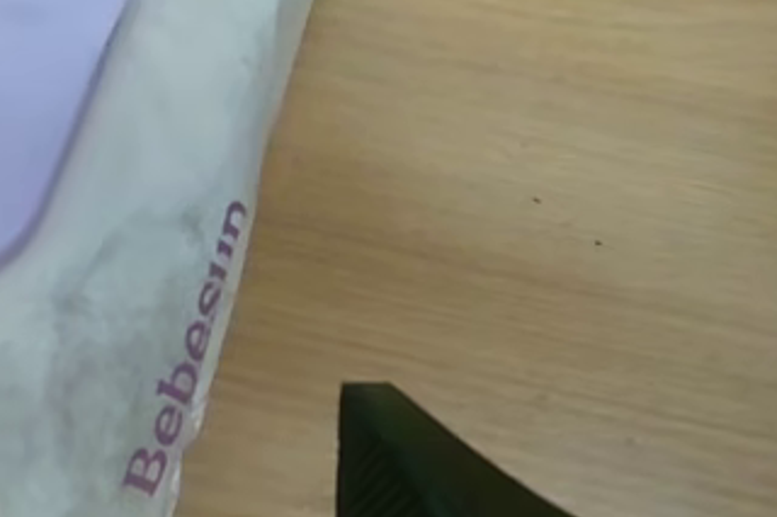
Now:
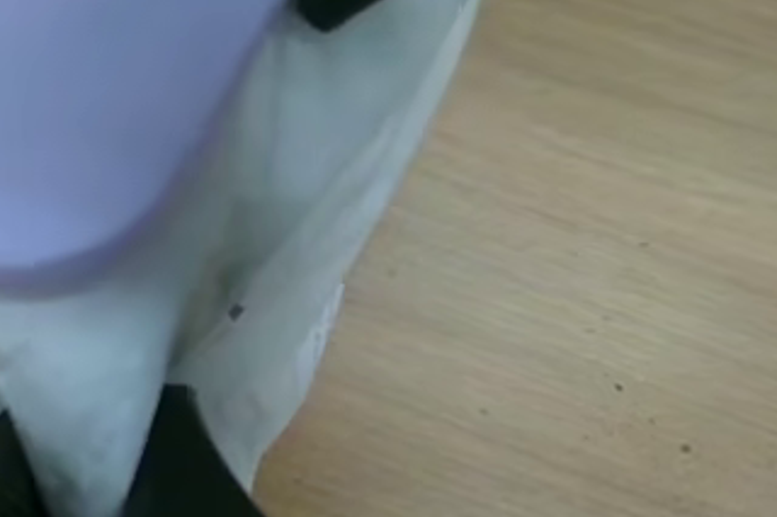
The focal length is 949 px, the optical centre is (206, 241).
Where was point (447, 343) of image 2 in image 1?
[384, 183]
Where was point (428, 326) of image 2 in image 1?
[366, 171]
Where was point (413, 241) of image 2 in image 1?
[350, 102]
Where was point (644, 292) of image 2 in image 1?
[558, 118]
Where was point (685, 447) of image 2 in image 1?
[598, 243]
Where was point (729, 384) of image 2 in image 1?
[637, 186]
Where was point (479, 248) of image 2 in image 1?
[408, 101]
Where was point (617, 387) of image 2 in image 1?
[535, 200]
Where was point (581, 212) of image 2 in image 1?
[499, 57]
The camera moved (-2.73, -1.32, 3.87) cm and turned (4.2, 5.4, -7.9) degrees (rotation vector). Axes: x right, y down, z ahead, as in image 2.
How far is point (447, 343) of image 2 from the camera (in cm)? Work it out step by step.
Match in image 1: (384, 183)
Lens distortion: small
With the camera's turn undone = (384, 183) rotated by (-4.2, -5.4, 7.9) degrees = (294, 271)
Parallax in x = 294 − 447 = -153 px
Pixels from centre = 294 − 206 = 88 px
Depth = (focal length × move right − pixels from centre × move ahead) ÷ parallax = (949 × (-2.73) − 88 × 3.87) ÷ (-153) = (-2590.77 − 340.56) ÷ (-153) = -2931.33 ÷ (-153) = 19.2 cm
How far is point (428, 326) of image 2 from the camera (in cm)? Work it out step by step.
Match in image 1: (366, 171)
Lens distortion: small
With the camera's turn undone = (366, 171) rotated by (-4.2, -5.4, 7.9) degrees = (278, 257)
Parallax in x = 278 − 428 = -150 px
Pixels from centre = 278 − 206 = 72 px
Depth = (focal length × move right − pixels from centre × move ahead) ÷ parallax = (949 × (-2.73) − 72 × 3.87) ÷ (-150) = (-2590.77 − 278.64) ÷ (-150) = -2869.41 ÷ (-150) = 19.1 cm
